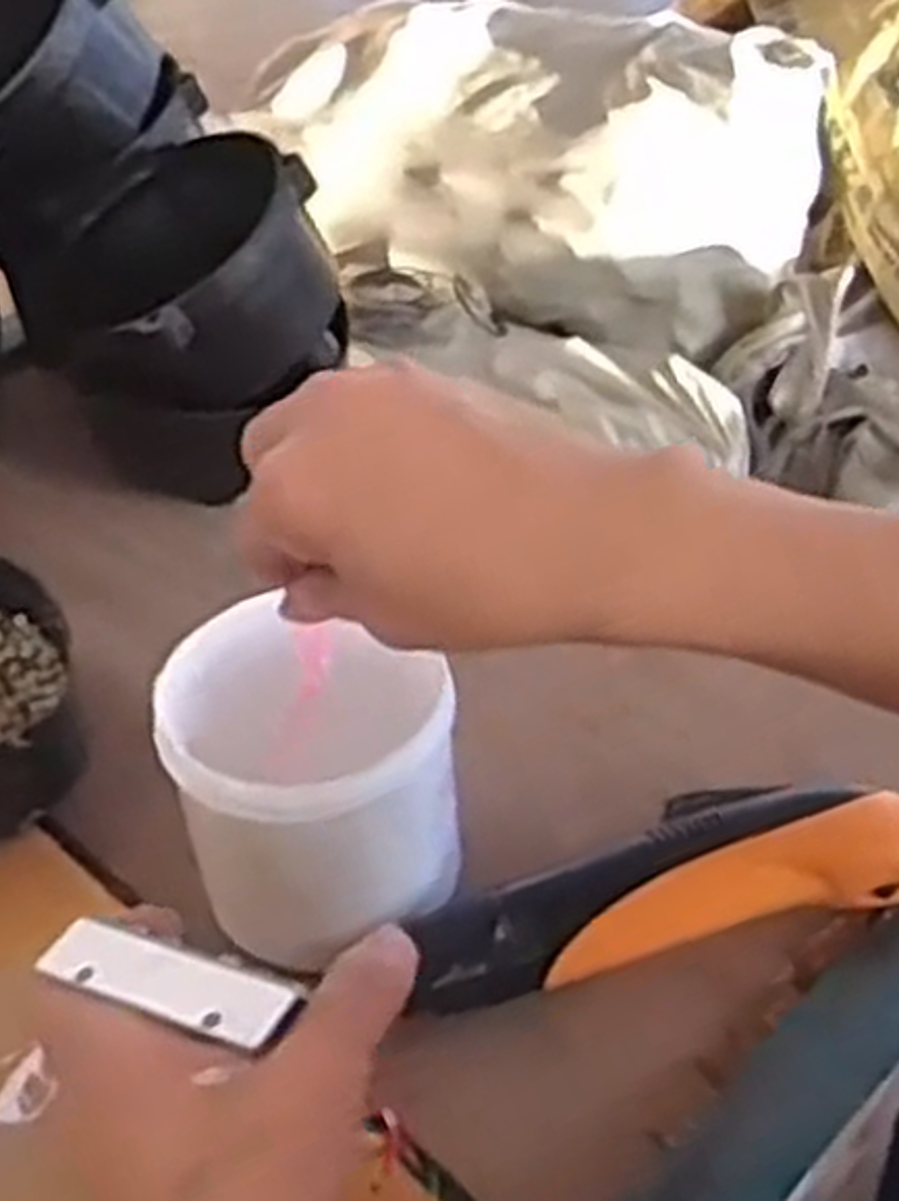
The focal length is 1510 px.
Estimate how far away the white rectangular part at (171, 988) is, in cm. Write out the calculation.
Opposite edges: (50, 944), (290, 1026)
Physical size ~ 6.9 cm
Size in the image = sqrt((290 - 50)**2 + (1026 - 944)**2) = 254 px
Distance = focal length * physical size / size in the image = 1510 * 6.9 / 254 = 41.0 cm
